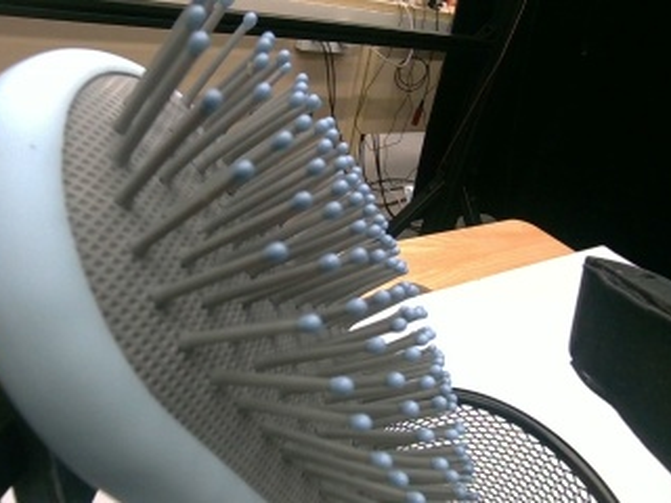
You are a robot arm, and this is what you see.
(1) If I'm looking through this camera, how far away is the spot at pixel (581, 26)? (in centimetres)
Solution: about 121.9 centimetres
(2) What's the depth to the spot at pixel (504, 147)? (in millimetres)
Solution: about 1371 millimetres
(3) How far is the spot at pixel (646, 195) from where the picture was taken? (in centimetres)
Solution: about 114.0 centimetres
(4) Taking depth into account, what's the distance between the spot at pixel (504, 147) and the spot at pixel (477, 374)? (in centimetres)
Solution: about 120.1 centimetres
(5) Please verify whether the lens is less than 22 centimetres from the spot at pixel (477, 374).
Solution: no
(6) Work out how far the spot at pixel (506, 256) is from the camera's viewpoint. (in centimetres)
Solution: about 48.7 centimetres
